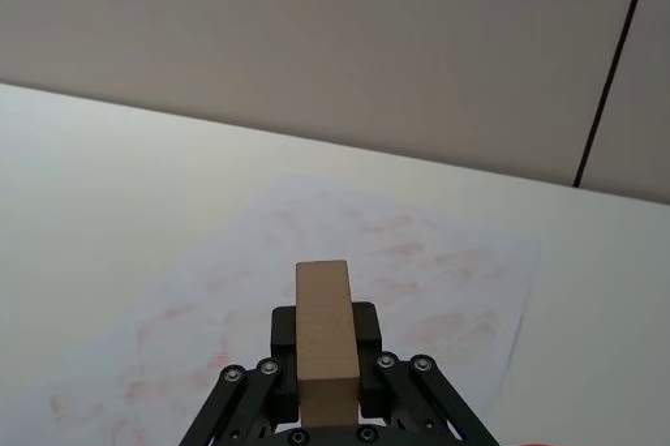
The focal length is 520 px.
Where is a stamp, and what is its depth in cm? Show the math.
Position in the image: (325, 329)
Opposite edges: (294, 345), (357, 341)
Size in pixels = √((357 - 294)² + (345 - 341)²) = 63 px
True size ≈ 1.9 cm
Depth = focal length × true size / size in pixels = 520 × 1.9 / 63 = 15.7 cm
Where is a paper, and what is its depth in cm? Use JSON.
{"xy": [416, 253], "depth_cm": 35.1}
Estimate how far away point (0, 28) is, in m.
0.562
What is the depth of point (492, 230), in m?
0.376
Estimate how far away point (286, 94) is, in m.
0.483
